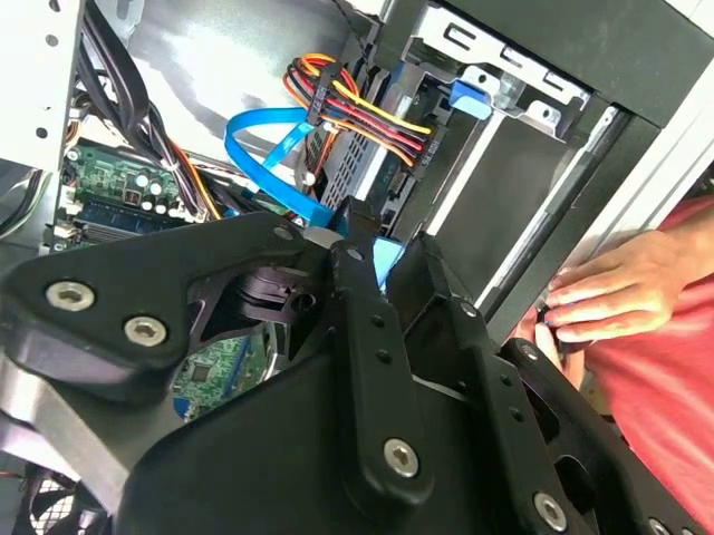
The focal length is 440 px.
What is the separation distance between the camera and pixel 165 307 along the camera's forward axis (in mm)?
72

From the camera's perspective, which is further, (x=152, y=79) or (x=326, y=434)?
(x=152, y=79)

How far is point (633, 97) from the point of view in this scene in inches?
6.99

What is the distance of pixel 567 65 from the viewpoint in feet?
0.540

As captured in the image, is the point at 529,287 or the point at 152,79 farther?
the point at 152,79

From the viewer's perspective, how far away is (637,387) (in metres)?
0.650

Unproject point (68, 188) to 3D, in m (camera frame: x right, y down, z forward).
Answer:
(-0.194, -0.052, 0.297)

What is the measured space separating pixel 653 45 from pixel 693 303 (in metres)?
0.532

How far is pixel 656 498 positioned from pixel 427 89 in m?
0.161

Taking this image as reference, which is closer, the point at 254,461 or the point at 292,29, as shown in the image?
the point at 254,461

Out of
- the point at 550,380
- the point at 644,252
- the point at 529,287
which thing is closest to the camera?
the point at 550,380

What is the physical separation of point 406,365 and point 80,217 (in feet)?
0.928

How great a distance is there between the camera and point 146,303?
0.071 metres

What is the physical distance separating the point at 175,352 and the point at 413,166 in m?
0.141

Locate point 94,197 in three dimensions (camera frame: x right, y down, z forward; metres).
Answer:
(-0.181, -0.047, 0.305)

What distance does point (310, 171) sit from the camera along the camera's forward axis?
270 mm

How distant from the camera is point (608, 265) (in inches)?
17.43

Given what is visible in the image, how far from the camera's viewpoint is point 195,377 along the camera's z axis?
41.3 cm

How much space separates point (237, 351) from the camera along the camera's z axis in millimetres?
408

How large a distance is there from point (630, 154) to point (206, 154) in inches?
10.46

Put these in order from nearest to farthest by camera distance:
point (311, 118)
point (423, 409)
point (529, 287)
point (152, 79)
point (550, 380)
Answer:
point (423, 409) → point (550, 380) → point (311, 118) → point (529, 287) → point (152, 79)

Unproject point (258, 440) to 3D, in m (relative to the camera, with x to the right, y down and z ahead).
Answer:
(-0.014, 0.025, 0.064)

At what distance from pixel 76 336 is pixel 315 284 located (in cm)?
5.7
